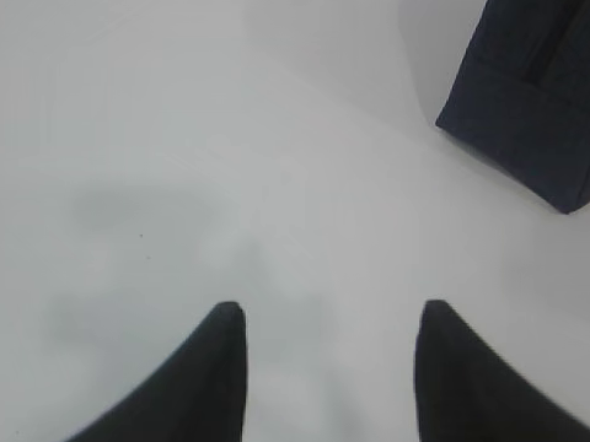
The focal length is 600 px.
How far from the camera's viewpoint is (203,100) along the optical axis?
1.641ft

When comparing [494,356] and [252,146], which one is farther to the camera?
[252,146]

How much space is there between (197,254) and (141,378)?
0.087 m

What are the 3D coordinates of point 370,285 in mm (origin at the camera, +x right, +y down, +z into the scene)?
(50, 42, 400)

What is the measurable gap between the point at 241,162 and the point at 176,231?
2.94 inches

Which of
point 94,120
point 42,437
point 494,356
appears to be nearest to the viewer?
point 494,356

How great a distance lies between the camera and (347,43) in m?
0.533

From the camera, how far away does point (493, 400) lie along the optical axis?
0.269 ft

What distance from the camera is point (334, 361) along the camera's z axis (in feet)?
1.222

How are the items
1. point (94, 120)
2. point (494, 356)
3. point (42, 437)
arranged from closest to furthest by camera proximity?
point (494, 356), point (42, 437), point (94, 120)

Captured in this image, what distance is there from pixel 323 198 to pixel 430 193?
0.079 m

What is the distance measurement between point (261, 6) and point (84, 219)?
267 millimetres

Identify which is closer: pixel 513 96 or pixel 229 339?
pixel 229 339

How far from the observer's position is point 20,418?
36.2 cm

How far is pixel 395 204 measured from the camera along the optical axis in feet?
1.429

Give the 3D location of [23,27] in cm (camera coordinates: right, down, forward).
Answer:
(-24.7, -17.7, 55.7)

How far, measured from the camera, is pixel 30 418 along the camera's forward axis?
14.23 inches

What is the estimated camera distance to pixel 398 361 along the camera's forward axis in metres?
0.371

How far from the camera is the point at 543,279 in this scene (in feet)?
1.303

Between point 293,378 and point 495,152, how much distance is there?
0.216 metres

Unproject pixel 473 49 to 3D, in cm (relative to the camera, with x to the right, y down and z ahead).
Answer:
(12.0, -11.5, 39.8)

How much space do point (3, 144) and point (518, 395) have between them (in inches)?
18.83

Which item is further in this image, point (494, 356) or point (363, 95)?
point (363, 95)
